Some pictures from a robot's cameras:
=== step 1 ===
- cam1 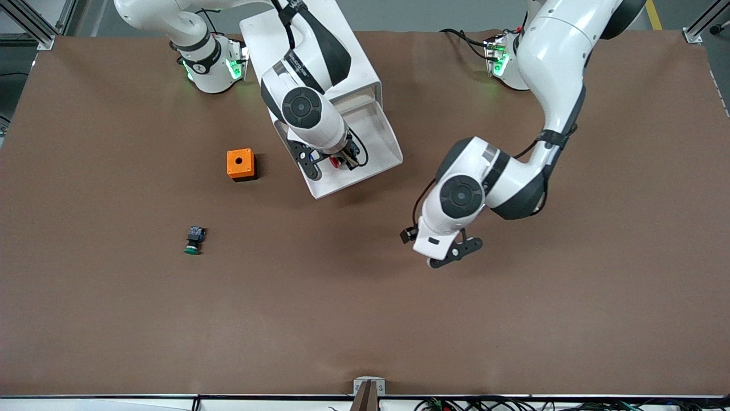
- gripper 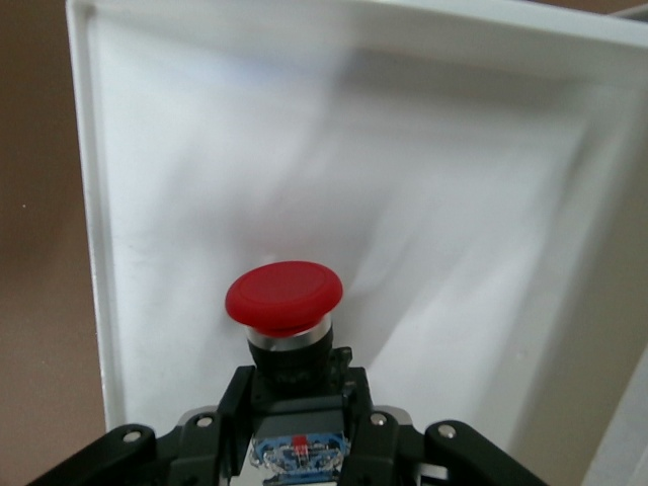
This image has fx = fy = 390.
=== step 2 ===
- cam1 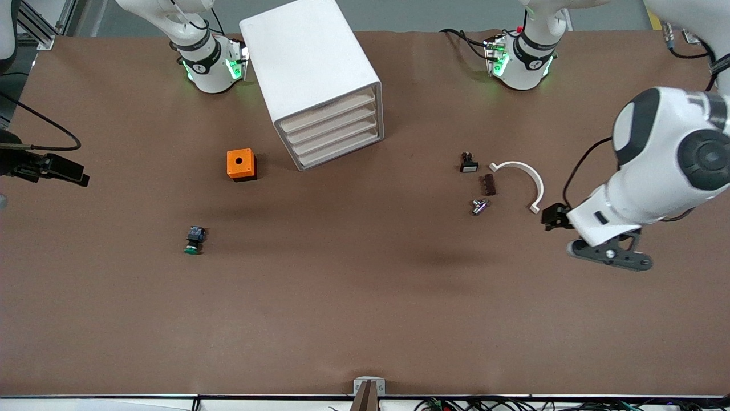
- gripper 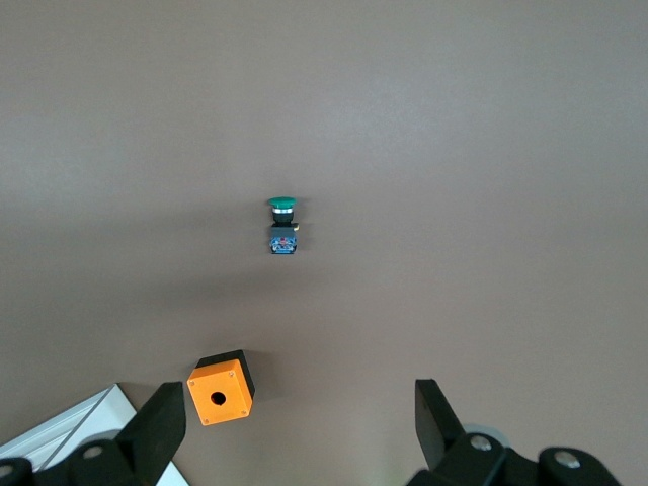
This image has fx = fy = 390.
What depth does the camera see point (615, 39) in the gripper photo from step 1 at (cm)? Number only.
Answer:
11.7
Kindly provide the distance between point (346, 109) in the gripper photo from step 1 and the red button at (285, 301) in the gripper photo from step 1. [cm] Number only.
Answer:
7.1
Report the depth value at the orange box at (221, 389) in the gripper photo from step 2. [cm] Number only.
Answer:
56.5
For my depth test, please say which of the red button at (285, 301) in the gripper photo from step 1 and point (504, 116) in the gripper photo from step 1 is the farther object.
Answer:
point (504, 116) in the gripper photo from step 1
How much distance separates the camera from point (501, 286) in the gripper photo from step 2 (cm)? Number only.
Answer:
60.3
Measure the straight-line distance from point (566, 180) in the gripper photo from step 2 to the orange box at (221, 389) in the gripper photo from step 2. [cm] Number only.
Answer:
58.7
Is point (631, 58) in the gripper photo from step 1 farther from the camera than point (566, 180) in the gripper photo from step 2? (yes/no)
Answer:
No.
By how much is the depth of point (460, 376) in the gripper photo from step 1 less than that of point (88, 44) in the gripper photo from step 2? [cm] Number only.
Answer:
31.9
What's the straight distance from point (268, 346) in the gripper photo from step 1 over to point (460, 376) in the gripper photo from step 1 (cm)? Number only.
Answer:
11.4
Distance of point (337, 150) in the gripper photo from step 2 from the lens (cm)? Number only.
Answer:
55.3
